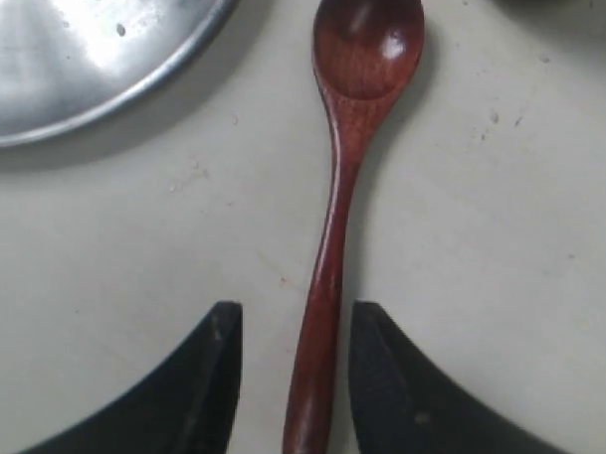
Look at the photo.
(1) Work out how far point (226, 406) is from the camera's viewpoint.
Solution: 3.9 inches
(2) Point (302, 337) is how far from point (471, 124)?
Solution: 3.9 inches
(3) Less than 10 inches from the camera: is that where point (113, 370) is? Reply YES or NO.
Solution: YES
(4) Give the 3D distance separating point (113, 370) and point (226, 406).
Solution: 3.5 inches
